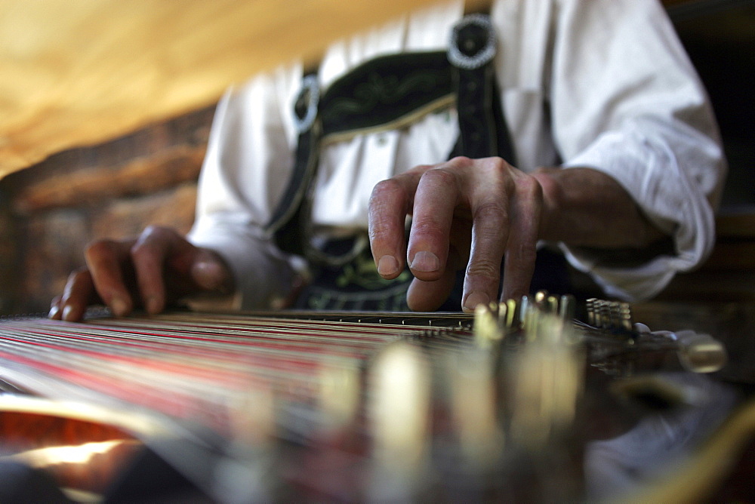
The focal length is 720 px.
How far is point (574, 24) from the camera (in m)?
0.767
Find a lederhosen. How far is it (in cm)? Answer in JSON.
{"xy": [383, 112], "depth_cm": 83.3}
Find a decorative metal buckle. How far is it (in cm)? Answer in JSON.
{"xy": [308, 102], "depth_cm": 87.8}
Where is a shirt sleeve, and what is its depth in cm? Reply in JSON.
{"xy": [249, 183], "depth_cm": 105.5}
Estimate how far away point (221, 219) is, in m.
1.024
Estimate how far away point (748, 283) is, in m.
0.773
